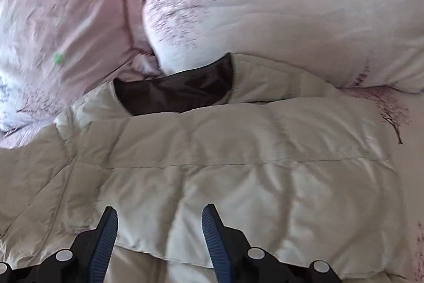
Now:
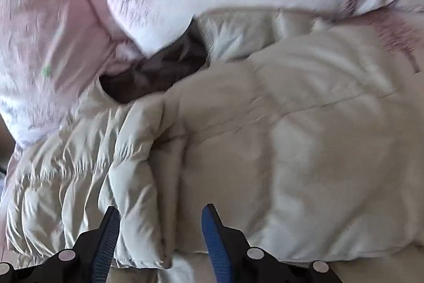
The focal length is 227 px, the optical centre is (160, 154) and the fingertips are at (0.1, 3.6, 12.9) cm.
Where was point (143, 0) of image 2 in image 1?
[185, 21]
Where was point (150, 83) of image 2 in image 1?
[166, 101]
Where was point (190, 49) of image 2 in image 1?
[215, 81]
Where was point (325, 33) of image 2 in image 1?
[337, 101]
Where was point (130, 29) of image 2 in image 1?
[157, 43]
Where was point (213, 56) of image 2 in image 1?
[235, 93]
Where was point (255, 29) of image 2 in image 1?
[279, 80]
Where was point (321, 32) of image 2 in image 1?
[334, 99]
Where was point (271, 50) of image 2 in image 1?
[293, 104]
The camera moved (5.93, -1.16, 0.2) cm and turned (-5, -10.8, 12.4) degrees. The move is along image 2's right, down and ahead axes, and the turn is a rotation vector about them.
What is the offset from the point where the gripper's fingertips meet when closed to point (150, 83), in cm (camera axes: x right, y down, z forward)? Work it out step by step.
Same point in image 1: (166, 101)
Lens distortion: small
Without the rotation = (166, 101) rotated by (5, 10.8, -12.4) degrees = (196, 74)
Shift in x = 196 - 150 = 46 px
Pixels from centre = 196 - 160 = 36 px
Depth = (focal length × move right - pixels from centre × move ahead) / shift = (227 × 5.93 - 36 × 0.2) / 46 = (1346.11 - 7.2) / 46 = 1338.91 / 46 = 29.1 cm
Right of the camera ≈ -1.4 cm
Down from the camera ≈ -9.3 cm
From the fingertips = (right, down, depth) - fingertips = (-1.4, -9.3, 29.1) - (0.1, 3.6, 12.9) = (-1.5, -12.9, 16.2) cm
Would closing now pinch that exact spot? no
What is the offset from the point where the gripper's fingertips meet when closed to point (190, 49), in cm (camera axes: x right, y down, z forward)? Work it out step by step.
Same point in image 1: (215, 81)
Lens distortion: significant, but it mostly cancels in the depth
Without the rotation = (215, 81) rotated by (5, 10.8, -12.4) degrees = (244, 37)
Shift in x = 244 - 190 = 54 px
Pixels from centre = 244 - 160 = 84 px
Depth = (focal length × move right - pixels from centre × move ahead) / shift = (227 × 5.93 - 84 × 0.2) / 54 = (1346.11 - 16.8) / 54 = 1329.31 / 54 = 24.6 cm
Right of the camera ≈ 3.5 cm
Down from the camera ≈ -12.3 cm
From the fingertips = (right, down, depth) - fingertips = (3.5, -12.3, 24.6) - (0.1, 3.6, 12.9) = (3.4, -15.9, 11.7) cm
Would closing now pinch that exact spot? no
